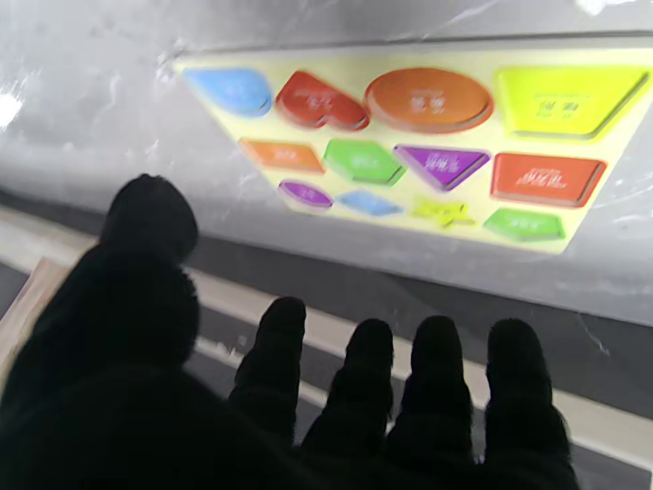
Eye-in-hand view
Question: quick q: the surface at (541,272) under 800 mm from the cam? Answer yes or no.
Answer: yes

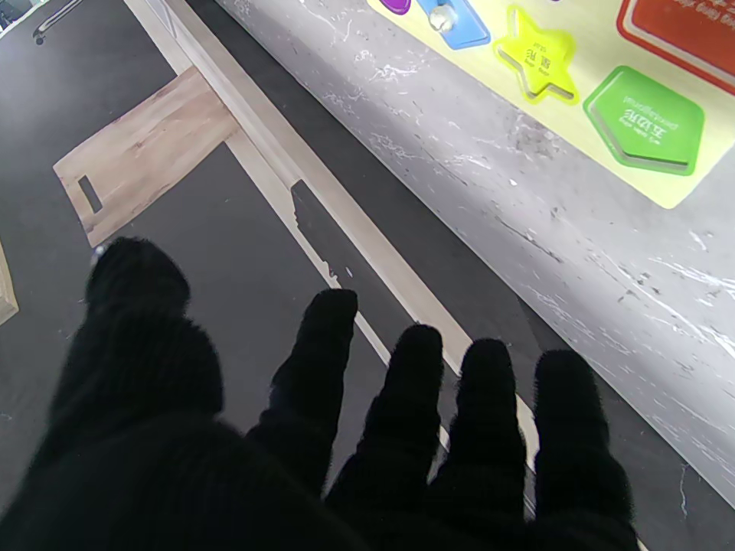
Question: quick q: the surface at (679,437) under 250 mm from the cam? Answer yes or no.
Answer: no

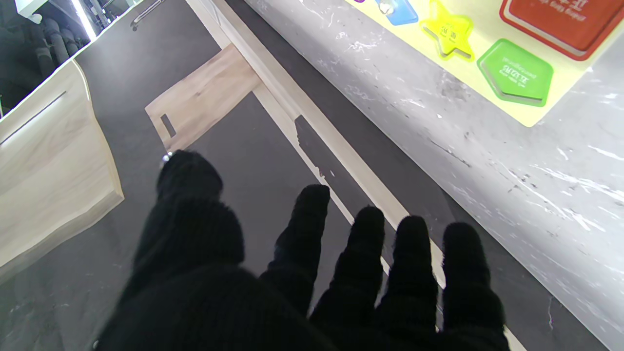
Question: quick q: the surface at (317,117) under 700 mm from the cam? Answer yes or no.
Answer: yes

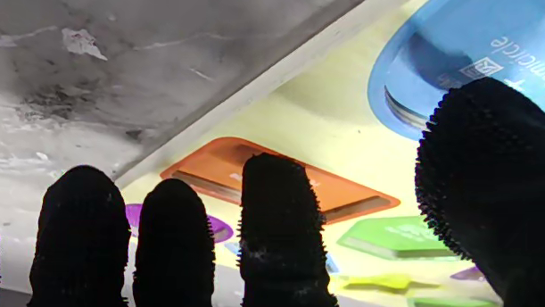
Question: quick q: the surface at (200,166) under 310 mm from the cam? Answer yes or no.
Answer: yes

